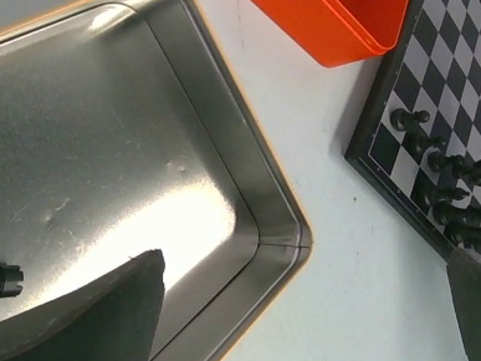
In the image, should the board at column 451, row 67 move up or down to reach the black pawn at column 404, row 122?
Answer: Down
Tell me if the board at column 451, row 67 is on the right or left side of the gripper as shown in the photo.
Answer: Right
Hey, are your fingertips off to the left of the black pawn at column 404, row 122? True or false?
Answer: True
